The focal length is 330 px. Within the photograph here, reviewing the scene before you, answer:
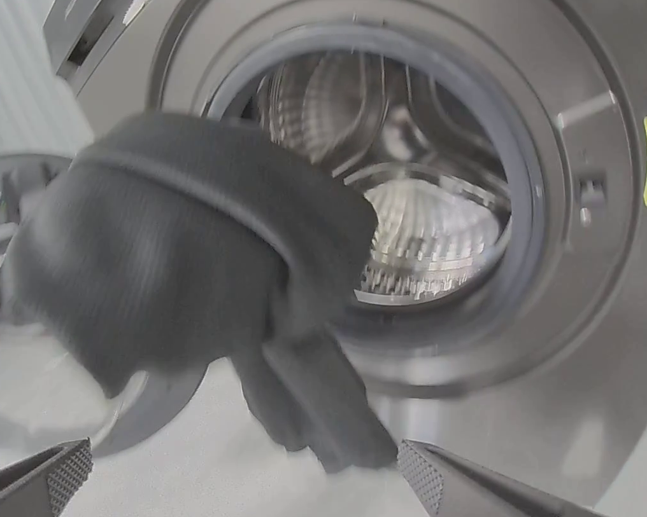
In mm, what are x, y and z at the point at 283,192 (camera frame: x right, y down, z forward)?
(-17, -30, 147)

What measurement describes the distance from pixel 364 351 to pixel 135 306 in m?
0.308

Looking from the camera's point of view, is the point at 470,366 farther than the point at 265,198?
Yes

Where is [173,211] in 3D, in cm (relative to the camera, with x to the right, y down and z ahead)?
(-5.5, -1.8, 11.5)

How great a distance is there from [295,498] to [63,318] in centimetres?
58.4

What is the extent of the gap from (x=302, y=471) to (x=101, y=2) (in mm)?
756

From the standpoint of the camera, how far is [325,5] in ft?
0.654

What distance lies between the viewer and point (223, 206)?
126 mm

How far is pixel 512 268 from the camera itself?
245 millimetres

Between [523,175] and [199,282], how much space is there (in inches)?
8.27

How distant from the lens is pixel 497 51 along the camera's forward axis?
0.178 meters

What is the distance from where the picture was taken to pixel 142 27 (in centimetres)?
24.4

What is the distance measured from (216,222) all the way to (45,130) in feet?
5.741

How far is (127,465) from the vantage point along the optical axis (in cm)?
67.5

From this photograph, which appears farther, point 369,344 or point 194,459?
point 194,459

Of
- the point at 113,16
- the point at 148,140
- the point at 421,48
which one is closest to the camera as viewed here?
the point at 148,140

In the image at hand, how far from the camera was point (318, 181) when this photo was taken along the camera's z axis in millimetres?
165

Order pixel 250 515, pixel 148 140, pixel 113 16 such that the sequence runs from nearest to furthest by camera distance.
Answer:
pixel 148 140 → pixel 113 16 → pixel 250 515

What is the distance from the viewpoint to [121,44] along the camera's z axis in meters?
0.262

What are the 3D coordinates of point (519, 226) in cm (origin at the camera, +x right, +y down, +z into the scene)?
(13.9, -2.3, 22.7)

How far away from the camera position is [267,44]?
224 mm

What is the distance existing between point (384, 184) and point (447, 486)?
0.524m

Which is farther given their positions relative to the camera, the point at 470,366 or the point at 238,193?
the point at 470,366
